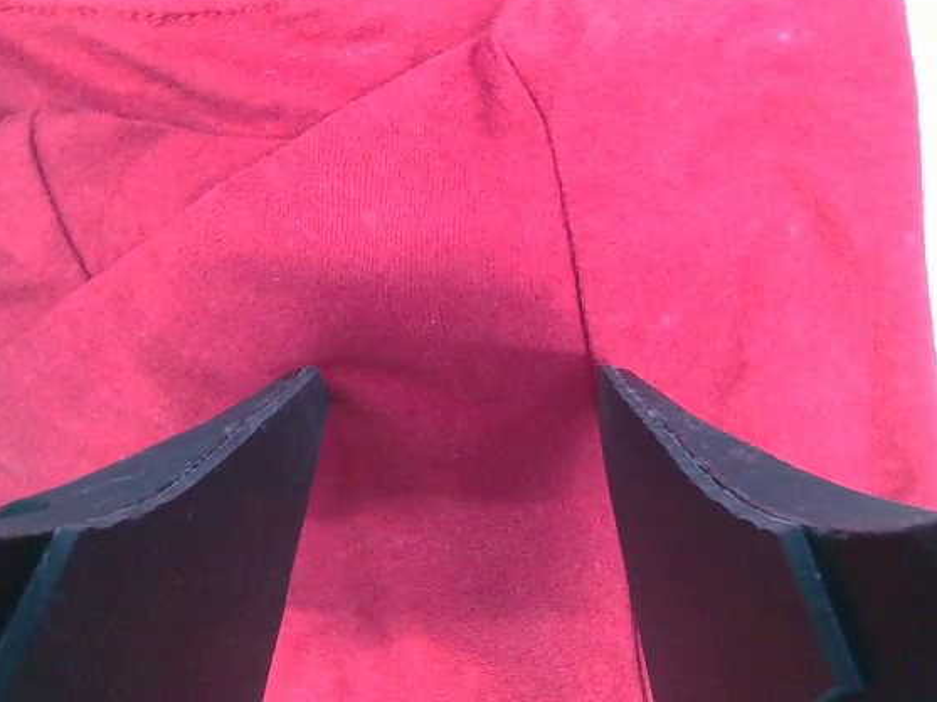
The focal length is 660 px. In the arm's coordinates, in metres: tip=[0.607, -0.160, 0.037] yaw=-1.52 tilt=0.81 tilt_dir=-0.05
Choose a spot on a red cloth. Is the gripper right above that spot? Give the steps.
Red cloth: pixel (456, 150)
Going straight down, the gripper lands at: (459, 378)
Offset right in the image ≈ 0.000 m
Offset up in the image ≈ 0.051 m
Image right, in the arm's axes = (cos(yaw), sin(yaw)) = (cos(-1.52), sin(-1.52)) = (0.051, -0.999)
Image up, in the arm's axes = (-sin(yaw), cos(yaw)) = (0.999, 0.051)
Move = offset right * image right + offset up * image up = 0.000 * (0.051, -0.999) + 0.051 * (0.999, 0.051) = (0.051, 0.003) m
Target = tip + move = (0.607, -0.160) + (0.051, 0.003) = (0.658, -0.157) m
Distance to move = sqrt(0.051^2 + 0.003^2) = 0.051 m
Lined up (within 0.02 m)? 0.051 >= 0.02, so no
